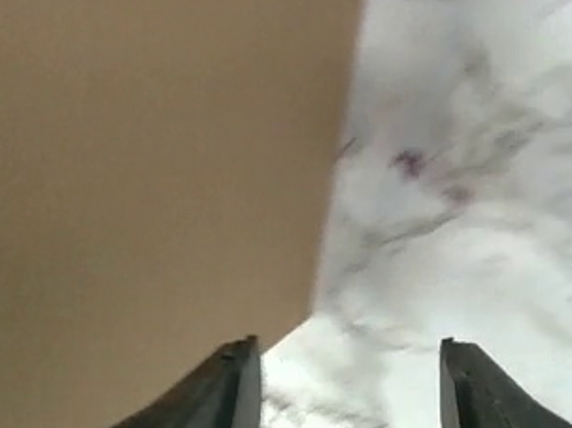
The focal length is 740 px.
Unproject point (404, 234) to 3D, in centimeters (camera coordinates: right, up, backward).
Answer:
(3.6, -0.6, -22.0)

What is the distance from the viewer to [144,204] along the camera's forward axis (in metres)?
0.167

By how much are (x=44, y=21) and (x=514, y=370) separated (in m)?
0.156

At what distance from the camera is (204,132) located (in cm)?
17.3

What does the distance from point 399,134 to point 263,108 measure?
45 mm

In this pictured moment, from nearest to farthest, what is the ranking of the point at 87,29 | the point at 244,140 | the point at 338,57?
the point at 87,29
the point at 244,140
the point at 338,57

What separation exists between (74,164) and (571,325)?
0.445ft

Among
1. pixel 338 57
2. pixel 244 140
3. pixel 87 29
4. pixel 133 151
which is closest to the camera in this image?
pixel 87 29

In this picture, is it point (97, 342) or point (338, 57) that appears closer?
point (97, 342)

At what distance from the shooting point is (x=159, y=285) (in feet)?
0.595

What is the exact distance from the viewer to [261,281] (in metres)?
0.217

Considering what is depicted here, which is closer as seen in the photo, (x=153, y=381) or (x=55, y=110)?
(x=55, y=110)

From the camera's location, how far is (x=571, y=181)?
0.187m

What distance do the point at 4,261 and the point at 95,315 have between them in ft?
0.101

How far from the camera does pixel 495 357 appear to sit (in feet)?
0.704

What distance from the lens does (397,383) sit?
0.782 ft

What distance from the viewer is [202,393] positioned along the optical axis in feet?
0.381

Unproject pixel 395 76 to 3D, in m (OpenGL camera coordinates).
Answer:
(0.031, 0.038, -0.208)

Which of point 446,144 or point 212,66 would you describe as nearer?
point 212,66

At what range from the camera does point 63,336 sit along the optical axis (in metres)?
0.161

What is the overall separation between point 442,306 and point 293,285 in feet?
0.155

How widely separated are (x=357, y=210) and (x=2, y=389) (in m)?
0.115

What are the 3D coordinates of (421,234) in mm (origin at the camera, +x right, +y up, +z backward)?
(40, -6, -217)
